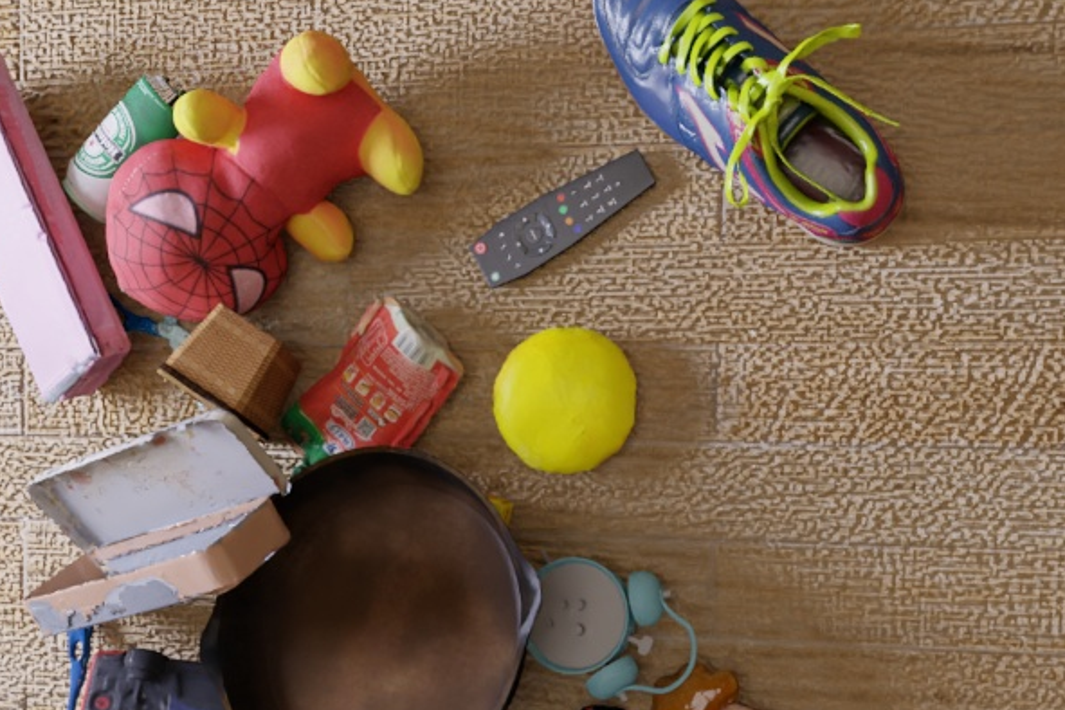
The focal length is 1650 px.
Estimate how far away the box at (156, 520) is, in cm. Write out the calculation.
Edges: (24, 604), (276, 509)
True size ≈ 17.7 cm
Size in the image = √((276 - 24)² + (604 - 509)²) = 269 px
Depth = focal length × true size / size in the image = 1650 × 17.7 / 269 = 108.6 cm
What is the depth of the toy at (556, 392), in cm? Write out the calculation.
Edges: (564, 327), (564, 474)
True size ≈ 9.4 cm
Size in the image = 474 - 327 = 147 px
Depth = focal length × true size / size in the image = 1650 × 9.4 / 147 = 105.5 cm
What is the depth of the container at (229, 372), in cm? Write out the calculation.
Edges: (162, 363), (282, 436)
True size ≈ 9.3 cm
Size in the image = √((282 - 162)² + (436 - 363)²) = 140 px
Depth = focal length × true size / size in the image = 1650 × 9.3 / 140 = 109.6 cm
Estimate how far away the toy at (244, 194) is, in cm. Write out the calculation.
Edges: (109, 268), (397, 111)
True size ≈ 21.3 cm
Size in the image = √((397 - 109)² + (268 - 111)²) = 328 px
Depth = focal length × true size / size in the image = 1650 × 21.3 / 328 = 107.1 cm
